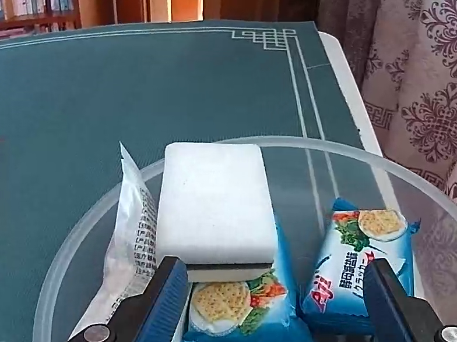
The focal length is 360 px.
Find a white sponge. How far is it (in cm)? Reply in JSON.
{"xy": [215, 220], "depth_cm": 13.3}
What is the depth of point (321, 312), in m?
0.136
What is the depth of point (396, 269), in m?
0.151
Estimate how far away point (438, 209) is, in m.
0.189
